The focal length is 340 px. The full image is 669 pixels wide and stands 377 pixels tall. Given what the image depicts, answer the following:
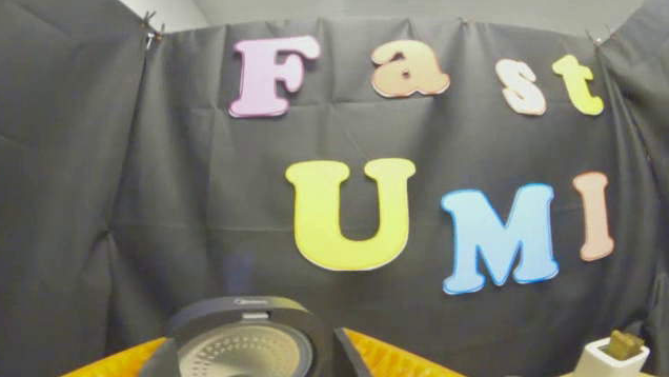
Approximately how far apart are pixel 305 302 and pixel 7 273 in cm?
74.5

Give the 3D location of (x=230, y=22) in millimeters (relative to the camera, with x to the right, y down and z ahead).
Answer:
(-901, -1778, 2698)

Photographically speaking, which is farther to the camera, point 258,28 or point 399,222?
point 258,28

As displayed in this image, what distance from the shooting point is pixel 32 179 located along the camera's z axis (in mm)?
575

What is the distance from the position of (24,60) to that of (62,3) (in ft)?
0.98

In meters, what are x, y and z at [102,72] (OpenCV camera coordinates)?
(-0.732, -0.431, 0.835)

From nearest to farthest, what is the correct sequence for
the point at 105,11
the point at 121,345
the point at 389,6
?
1. the point at 121,345
2. the point at 105,11
3. the point at 389,6

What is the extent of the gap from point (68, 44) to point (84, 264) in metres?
0.76

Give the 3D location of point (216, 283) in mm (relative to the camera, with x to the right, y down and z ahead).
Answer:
(-300, 291, 815)

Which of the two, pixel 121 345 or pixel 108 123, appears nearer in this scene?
pixel 121 345

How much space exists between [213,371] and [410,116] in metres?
0.89

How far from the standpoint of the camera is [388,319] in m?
0.81

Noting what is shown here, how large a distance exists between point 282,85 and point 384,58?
0.36m

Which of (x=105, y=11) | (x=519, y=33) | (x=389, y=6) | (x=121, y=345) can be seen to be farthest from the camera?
(x=389, y=6)

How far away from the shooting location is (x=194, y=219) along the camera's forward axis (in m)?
0.86

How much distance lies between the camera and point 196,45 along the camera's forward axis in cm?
107.2

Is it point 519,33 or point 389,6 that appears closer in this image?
point 519,33

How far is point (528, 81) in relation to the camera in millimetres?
1008

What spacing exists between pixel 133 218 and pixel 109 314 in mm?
343

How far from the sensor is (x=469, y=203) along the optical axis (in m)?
0.89

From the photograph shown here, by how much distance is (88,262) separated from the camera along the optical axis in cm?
72.3

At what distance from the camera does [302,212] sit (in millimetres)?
872

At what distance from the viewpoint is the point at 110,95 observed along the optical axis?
0.87 metres
